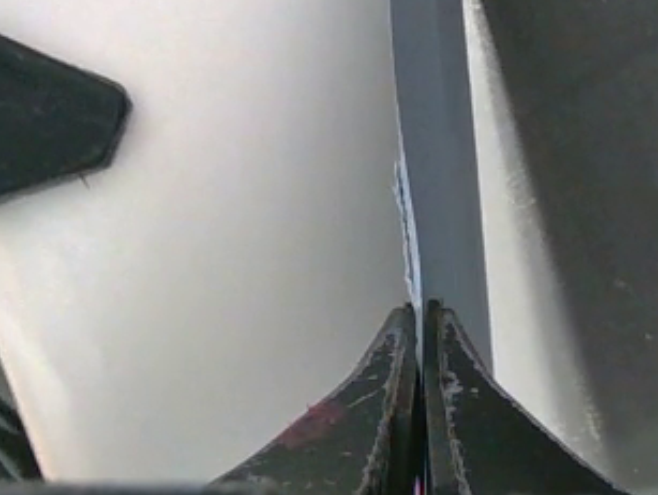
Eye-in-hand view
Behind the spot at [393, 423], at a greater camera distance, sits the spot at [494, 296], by 201 millimeters.
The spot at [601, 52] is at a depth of 222 millimeters.
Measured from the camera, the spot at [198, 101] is 133 millimeters away.
